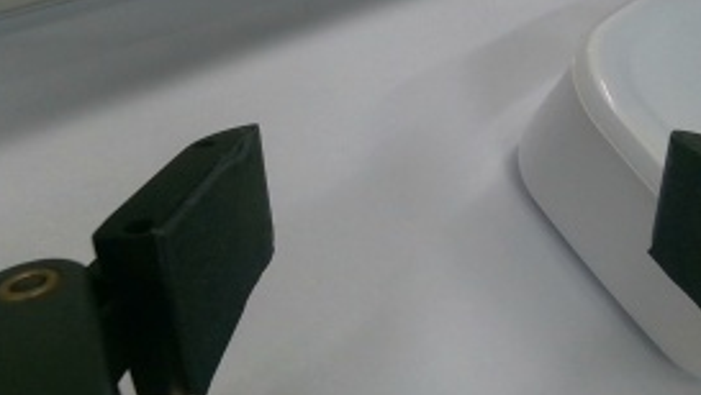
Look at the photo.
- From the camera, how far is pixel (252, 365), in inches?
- Roughly 6.3 inches.
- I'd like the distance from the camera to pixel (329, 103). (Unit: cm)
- Roughly 20.6 centimeters.
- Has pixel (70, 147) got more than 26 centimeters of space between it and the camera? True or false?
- False.
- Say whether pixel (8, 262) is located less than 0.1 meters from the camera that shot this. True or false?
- False.
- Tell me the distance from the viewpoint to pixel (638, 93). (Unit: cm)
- Roughly 14.9 centimeters.
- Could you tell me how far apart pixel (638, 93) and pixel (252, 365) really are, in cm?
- Roughly 13.3 centimeters.
